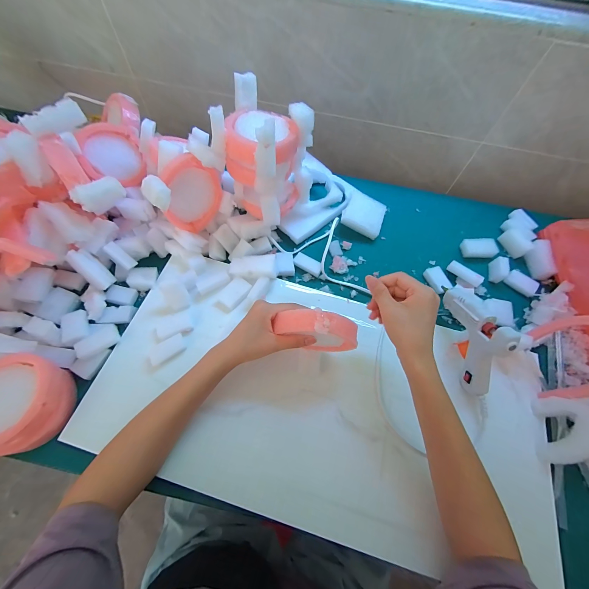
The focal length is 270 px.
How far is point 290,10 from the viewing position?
0.458 m

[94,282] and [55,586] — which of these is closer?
[55,586]

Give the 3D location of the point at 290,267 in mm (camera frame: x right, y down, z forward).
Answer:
(-6, -44, 446)

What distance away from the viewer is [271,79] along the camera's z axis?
55.1cm

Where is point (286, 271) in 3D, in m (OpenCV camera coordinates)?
(-0.013, -0.038, 0.441)

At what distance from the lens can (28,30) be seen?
56.8cm

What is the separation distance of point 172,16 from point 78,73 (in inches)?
11.24

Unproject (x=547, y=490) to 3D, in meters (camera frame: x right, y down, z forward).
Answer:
(0.310, 0.240, 0.328)

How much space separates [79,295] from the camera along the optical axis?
0.410 m

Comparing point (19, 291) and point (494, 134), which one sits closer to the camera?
point (19, 291)

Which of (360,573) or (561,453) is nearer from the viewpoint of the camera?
(561,453)

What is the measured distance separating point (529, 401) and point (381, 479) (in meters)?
0.237

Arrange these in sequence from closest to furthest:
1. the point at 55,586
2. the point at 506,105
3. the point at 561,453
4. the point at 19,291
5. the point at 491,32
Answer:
1. the point at 55,586
2. the point at 561,453
3. the point at 19,291
4. the point at 491,32
5. the point at 506,105

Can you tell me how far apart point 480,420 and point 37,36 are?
1.086 meters

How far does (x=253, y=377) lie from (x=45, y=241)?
34.3 cm

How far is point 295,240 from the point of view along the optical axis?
47.4 centimetres

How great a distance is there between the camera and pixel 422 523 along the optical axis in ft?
0.958

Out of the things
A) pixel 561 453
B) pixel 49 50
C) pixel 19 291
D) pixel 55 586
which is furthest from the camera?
pixel 49 50

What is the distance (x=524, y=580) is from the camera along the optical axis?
23.6 cm

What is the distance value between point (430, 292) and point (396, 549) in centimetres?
27.8

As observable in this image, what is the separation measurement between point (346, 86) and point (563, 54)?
34.7cm

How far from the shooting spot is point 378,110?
56.8 cm

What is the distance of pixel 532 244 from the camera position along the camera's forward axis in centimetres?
48.1
